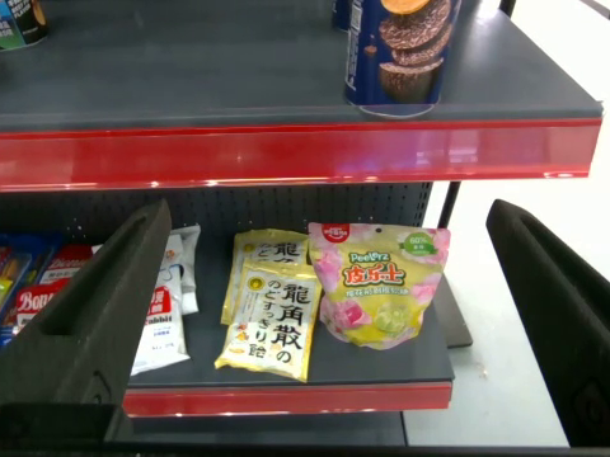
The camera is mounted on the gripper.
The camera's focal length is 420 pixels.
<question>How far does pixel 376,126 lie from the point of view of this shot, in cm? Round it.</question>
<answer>It's about 27 centimeters away.</answer>
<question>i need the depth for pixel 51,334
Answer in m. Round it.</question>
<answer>I'd say 0.08 meters.</answer>
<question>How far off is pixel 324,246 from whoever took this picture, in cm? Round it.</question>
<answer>Around 55 centimeters.</answer>
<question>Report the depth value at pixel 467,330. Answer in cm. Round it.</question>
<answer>Around 124 centimeters.</answer>
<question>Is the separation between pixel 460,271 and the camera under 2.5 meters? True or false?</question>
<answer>true</answer>
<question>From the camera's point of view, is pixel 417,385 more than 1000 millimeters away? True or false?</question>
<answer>false</answer>
